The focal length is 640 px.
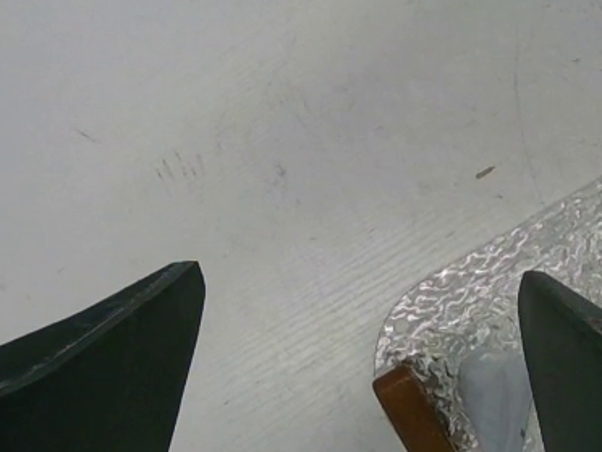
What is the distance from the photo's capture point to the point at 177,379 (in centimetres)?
13.9

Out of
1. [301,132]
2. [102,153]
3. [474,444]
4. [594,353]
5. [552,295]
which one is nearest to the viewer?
[594,353]

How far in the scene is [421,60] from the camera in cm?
39.2

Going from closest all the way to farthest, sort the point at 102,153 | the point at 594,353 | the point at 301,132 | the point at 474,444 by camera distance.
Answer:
the point at 594,353
the point at 474,444
the point at 301,132
the point at 102,153

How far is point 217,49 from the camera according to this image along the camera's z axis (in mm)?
422

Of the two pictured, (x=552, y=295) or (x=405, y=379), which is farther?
(x=405, y=379)

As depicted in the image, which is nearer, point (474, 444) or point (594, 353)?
point (594, 353)

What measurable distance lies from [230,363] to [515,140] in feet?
0.714

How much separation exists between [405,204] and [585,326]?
28.4cm

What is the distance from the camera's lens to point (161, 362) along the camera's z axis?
0.129 metres

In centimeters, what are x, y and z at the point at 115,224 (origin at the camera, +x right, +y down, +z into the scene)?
(-11.6, -0.1, 41.8)

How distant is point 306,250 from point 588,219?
0.168 m

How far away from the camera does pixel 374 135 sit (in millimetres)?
391

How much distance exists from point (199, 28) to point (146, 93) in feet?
0.181

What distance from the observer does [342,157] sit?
394mm

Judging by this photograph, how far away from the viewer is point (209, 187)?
0.409 metres

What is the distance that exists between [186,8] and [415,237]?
0.216m

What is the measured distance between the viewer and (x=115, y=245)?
416 millimetres

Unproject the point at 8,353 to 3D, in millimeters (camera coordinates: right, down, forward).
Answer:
(-42, 18, 98)

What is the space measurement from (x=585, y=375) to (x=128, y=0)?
0.419 meters

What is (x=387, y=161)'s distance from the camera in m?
0.387

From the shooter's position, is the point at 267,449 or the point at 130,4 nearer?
the point at 267,449

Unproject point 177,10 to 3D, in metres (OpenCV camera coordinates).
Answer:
(-0.082, -0.144, 0.433)
